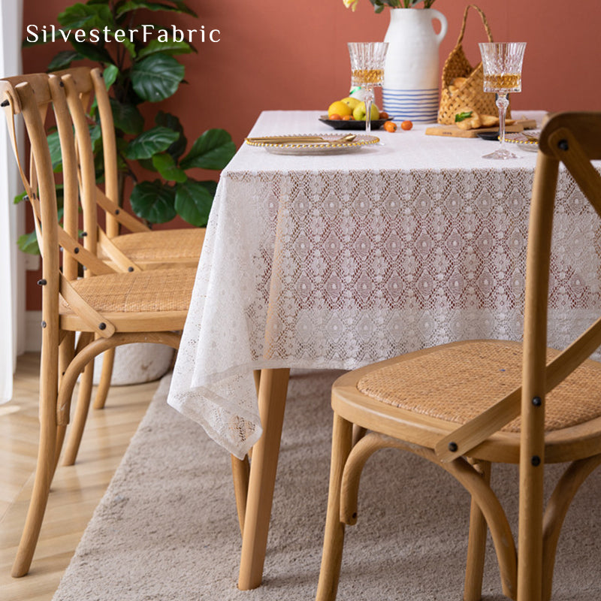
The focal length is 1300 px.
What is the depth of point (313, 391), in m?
3.495
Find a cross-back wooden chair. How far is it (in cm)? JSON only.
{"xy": [117, 217], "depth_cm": 318.3}
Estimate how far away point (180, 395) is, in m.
2.286
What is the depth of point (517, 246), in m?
2.273
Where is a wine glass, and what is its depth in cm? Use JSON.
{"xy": [502, 81], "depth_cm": 247.6}
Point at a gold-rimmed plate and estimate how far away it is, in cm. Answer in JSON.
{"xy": [312, 144], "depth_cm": 244.3}
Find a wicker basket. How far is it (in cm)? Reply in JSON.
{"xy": [471, 83], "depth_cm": 290.8}
